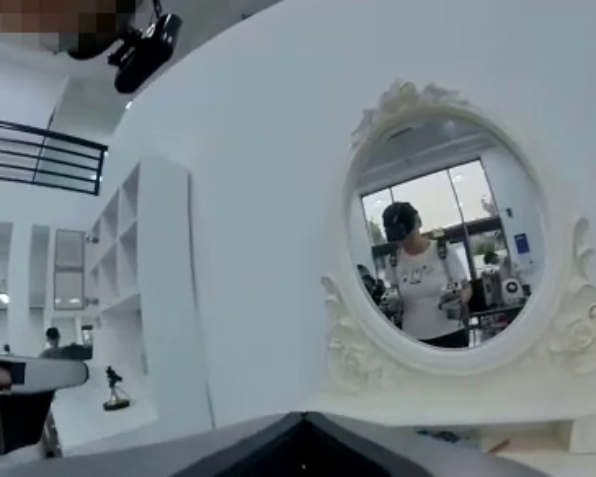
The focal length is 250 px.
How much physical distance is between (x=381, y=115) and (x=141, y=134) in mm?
2124

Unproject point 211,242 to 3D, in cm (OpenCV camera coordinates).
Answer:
(-36.8, 1.1, 102.7)

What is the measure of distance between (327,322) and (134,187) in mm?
1196

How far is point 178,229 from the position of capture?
109.9cm

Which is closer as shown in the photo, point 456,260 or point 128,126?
point 456,260

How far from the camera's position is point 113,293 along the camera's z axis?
4.177 feet

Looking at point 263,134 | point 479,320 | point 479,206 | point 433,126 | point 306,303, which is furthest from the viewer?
point 263,134

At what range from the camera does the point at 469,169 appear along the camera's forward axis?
1.710ft

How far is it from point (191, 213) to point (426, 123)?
1.028 metres

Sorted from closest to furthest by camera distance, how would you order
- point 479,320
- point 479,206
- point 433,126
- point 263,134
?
point 479,320
point 479,206
point 433,126
point 263,134

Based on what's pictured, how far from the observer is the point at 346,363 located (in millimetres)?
543

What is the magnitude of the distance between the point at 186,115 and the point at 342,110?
109.9cm

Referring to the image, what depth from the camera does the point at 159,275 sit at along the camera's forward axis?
3.121 feet

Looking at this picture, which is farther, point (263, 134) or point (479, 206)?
point (263, 134)

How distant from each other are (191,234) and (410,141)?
0.977 m

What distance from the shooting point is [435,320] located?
0.493 meters

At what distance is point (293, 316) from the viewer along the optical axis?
0.719 m

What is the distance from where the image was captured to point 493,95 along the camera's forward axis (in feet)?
1.548

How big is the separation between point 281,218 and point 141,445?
0.981 m

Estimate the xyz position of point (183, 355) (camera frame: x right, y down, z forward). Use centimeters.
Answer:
(-48.8, 47.5, 90.5)

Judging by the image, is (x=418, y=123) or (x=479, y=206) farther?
(x=418, y=123)

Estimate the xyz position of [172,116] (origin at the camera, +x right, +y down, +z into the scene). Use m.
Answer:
(-0.836, -0.848, 1.548)

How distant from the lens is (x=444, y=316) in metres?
0.485
